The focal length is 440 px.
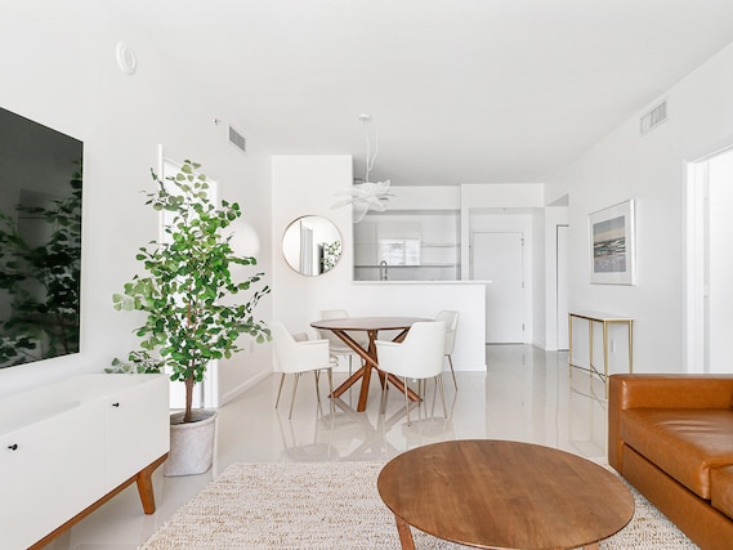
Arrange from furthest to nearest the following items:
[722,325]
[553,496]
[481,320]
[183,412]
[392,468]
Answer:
[481,320] → [722,325] → [183,412] → [392,468] → [553,496]

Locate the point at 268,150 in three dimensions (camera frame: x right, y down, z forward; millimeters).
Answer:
(-1174, -1500, 5243)

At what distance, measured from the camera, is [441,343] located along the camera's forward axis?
349 cm

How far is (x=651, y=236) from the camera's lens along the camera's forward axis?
398 centimetres

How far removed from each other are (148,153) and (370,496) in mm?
2506

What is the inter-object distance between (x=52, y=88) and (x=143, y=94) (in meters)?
0.80

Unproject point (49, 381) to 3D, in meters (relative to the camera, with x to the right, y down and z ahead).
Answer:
(-1.46, 0.49, 2.03)

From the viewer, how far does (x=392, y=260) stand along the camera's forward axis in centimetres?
787

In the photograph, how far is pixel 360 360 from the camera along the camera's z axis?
547 cm

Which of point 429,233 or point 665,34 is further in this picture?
point 429,233

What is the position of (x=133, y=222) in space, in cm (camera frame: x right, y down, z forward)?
(-143, -33, 270)

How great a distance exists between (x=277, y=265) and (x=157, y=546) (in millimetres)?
3900

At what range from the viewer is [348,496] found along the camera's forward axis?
223cm

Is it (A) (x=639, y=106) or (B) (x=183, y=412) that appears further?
(A) (x=639, y=106)

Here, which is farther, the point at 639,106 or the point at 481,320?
the point at 481,320

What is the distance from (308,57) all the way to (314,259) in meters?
2.75

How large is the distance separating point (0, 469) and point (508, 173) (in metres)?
6.36

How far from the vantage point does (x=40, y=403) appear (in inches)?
65.7

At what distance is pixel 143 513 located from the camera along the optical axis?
214cm

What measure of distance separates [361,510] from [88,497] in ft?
3.77

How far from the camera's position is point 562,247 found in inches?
276

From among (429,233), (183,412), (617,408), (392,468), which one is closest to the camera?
(392,468)

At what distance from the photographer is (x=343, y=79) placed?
3418mm
